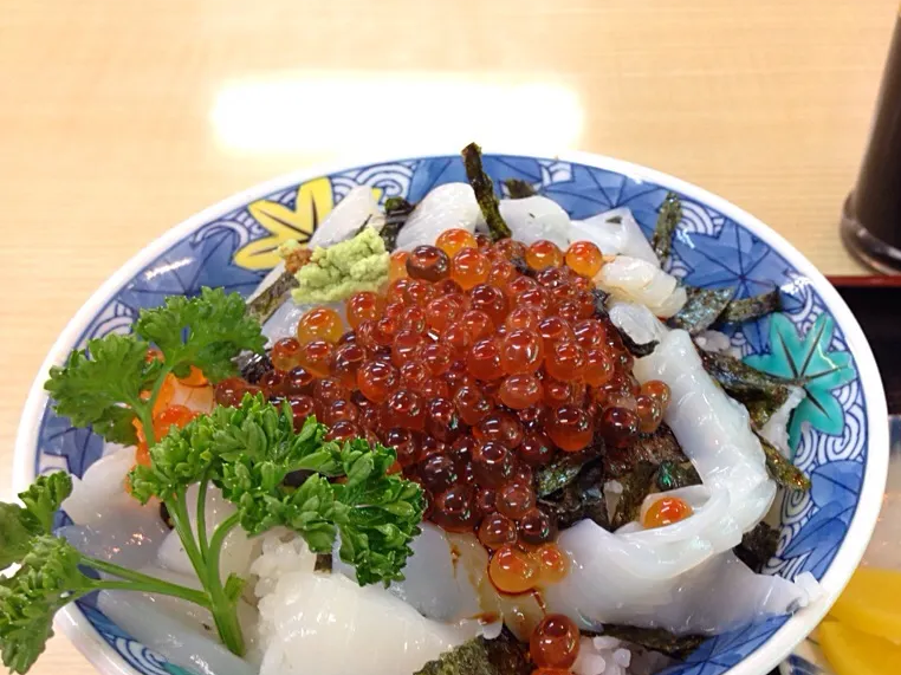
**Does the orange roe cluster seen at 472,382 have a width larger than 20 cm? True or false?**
False.

